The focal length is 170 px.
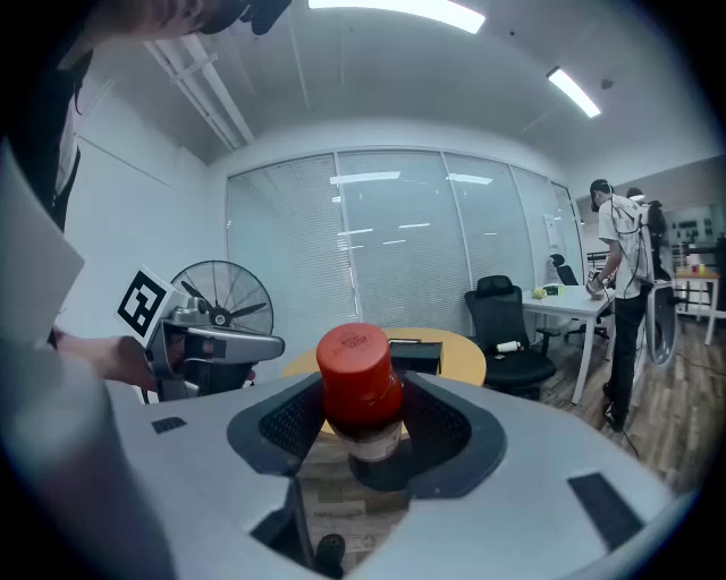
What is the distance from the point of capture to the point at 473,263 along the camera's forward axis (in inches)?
59.14

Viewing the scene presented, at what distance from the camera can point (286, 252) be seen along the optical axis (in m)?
1.332

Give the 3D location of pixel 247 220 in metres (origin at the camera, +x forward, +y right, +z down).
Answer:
(1.283, -1.030, -0.605)

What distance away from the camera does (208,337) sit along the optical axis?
0.433ft

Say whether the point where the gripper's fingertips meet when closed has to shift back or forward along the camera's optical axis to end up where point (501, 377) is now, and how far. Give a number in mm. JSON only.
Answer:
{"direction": "forward", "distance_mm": 735}

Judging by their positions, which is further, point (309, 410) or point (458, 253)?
point (458, 253)

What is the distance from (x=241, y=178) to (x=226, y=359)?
6.200ft

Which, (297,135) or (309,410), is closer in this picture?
(309,410)

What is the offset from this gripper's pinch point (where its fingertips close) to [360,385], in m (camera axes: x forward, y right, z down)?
(-0.043, 0.005, -0.014)

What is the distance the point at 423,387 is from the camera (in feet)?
0.231

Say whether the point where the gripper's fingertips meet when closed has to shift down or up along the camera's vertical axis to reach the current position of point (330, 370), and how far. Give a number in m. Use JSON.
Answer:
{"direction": "up", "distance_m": 0.021}

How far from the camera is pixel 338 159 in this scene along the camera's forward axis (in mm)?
1357

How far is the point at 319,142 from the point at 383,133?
0.655 metres

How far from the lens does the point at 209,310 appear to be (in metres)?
0.852

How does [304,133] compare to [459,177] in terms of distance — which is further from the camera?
[459,177]

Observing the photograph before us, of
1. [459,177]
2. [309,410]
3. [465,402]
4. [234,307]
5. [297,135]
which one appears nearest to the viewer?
[465,402]

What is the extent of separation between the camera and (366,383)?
2.50 inches

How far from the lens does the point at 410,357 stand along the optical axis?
0.643m

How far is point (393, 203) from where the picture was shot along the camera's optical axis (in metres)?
1.419

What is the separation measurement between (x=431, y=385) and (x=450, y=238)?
5.542 feet

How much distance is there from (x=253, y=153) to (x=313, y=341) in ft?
6.188

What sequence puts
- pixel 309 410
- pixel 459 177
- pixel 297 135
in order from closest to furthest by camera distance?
pixel 309 410 → pixel 297 135 → pixel 459 177

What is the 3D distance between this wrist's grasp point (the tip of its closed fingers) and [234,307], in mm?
1252

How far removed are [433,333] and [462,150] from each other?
202.1 cm

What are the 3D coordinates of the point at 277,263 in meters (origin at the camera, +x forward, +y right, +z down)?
(1.326, -0.725, -0.211)

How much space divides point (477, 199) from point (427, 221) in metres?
0.696

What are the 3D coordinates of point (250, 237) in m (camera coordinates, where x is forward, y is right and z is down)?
(1.291, -0.991, -0.446)
